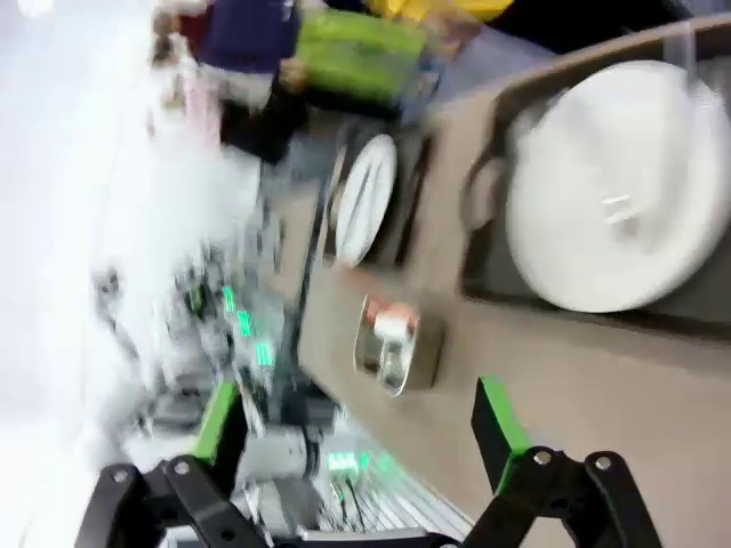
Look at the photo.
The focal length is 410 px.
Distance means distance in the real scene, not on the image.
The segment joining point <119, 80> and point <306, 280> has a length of 3.71 m.
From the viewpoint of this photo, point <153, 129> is 3.99 m away.
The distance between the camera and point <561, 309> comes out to 0.41 m.
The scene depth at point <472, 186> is 0.59 m.
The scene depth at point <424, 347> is 0.57 m.
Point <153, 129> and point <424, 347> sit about 4.57 m from each other.
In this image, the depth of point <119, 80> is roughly 3.69 m.
